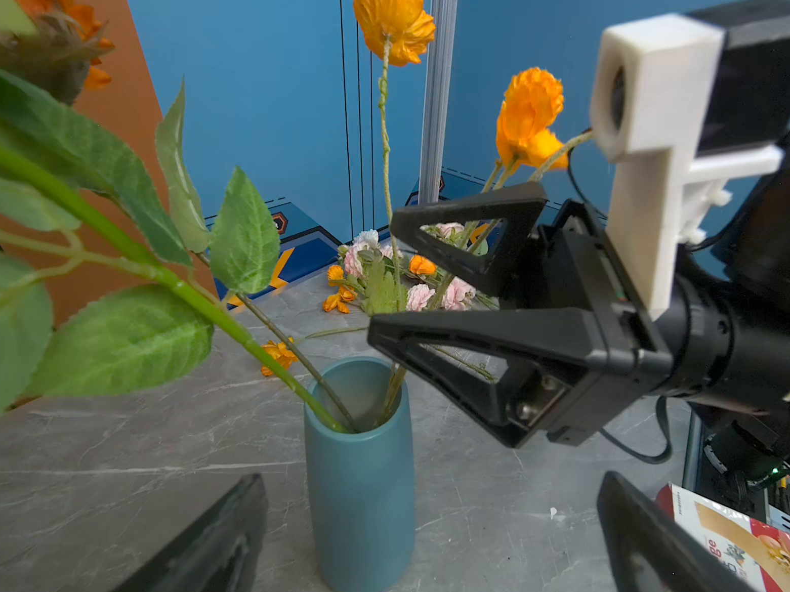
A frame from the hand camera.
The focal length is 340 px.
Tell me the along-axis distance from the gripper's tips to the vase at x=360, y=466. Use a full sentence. The remaining forward travel before the fingers are even with the vase at x=360, y=466 is 9.0 cm.
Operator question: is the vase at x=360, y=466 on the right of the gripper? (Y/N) N
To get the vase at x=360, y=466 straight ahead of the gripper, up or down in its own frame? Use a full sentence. To aim directly at the vase at x=360, y=466, the end effector must shift, in its own frame, down.
